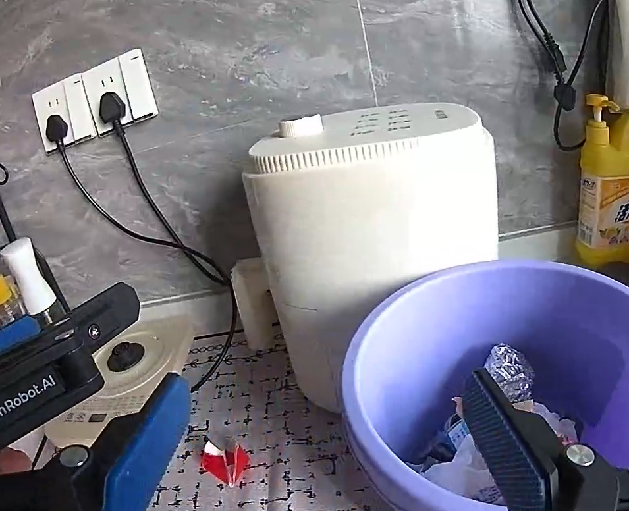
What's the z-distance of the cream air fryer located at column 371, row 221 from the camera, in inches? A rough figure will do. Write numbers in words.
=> eleven inches
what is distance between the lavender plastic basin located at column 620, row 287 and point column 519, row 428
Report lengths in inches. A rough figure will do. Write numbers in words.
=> eight inches
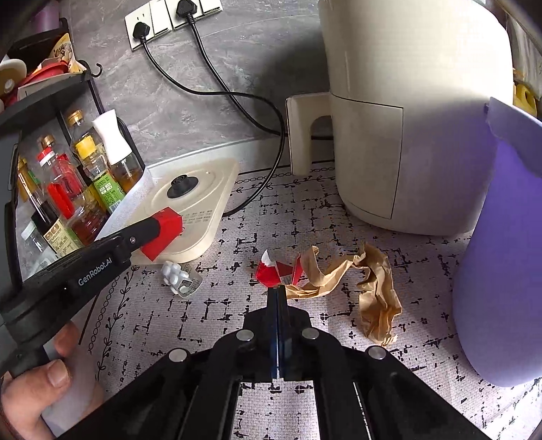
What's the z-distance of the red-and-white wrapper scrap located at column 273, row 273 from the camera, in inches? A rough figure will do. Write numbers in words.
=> seven inches
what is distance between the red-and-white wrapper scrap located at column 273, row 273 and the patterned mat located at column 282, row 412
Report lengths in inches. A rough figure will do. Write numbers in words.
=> five inches
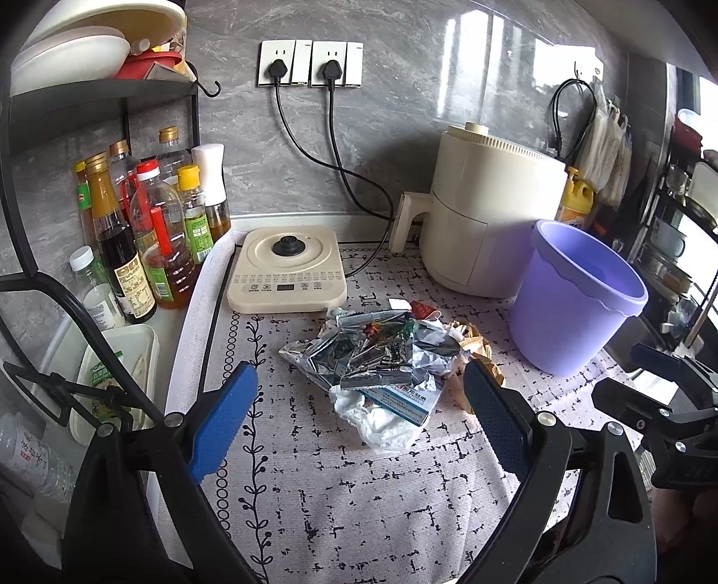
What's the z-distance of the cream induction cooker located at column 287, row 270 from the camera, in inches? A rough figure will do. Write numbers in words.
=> sixteen inches
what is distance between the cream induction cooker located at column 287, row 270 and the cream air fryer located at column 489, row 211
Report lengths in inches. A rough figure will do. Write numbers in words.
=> twelve inches
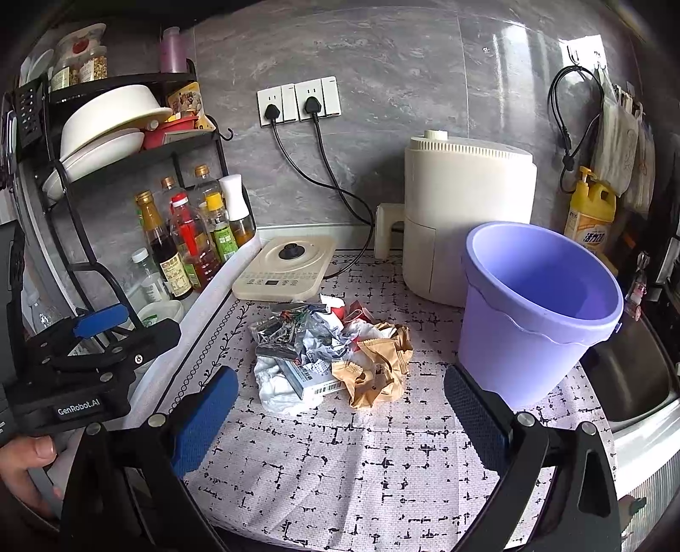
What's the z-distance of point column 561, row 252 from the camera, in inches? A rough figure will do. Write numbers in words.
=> ten inches
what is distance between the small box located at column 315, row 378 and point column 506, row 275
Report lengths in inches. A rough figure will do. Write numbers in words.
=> eleven inches
